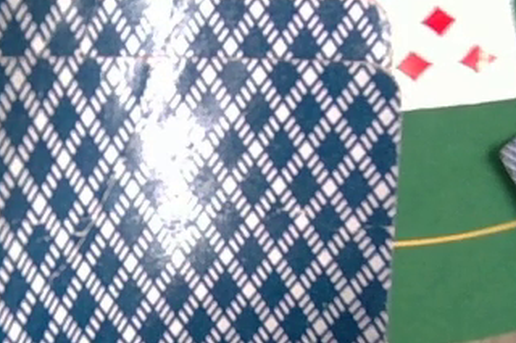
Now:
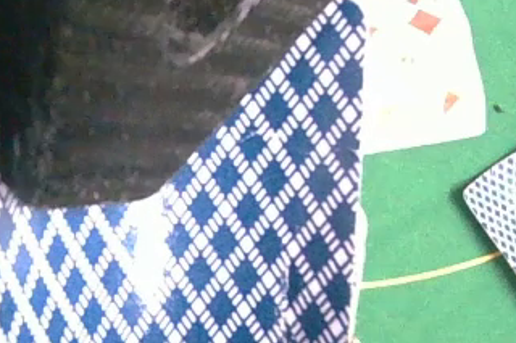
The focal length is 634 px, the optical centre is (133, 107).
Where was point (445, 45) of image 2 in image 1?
[486, 3]
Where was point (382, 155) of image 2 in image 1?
[421, 112]
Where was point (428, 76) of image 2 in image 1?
[470, 30]
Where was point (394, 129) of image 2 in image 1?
[433, 89]
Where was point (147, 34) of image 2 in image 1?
moved
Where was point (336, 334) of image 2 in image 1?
moved
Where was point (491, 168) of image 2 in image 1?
out of view
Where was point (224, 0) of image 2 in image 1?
moved
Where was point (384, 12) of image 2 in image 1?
out of view
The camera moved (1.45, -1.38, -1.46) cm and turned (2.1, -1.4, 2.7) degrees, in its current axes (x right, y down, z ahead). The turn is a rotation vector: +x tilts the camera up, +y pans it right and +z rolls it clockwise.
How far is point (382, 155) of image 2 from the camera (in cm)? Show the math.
Match in image 1: (421, 112)
Lens distortion: small
Corrected for the turn = (421, 112) rotated by (-2.1, 1.4, -2.7) degrees = (441, 121)
Shift in x = 441 − 382 = 59 px
Pixels from centre = 441 − 133 = 308 px
Depth = (focal length × move right − pixels from centre × move ahead) ÷ shift = (634 × 1.45 − 308 × (-1.46)) ÷ 59 = (919.3 − (-449.68)) ÷ 59 = 1368.98 ÷ 59 = 23.2 cm
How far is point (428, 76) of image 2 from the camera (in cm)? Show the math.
Match in image 1: (470, 30)
Lens distortion: small
Corrected for the turn = (470, 30) rotated by (-2.1, 1.4, -2.7) degrees = (485, 36)
Shift in x = 485 − 428 = 57 px
Pixels from centre = 485 − 133 = 352 px
Depth = (focal length × move right − pixels from centre × move ahead) ÷ shift = (634 × 1.45 − 352 × (-1.46)) ÷ 57 = (919.3 − (-513.92)) ÷ 57 = 1433.22 ÷ 57 = 25.1 cm
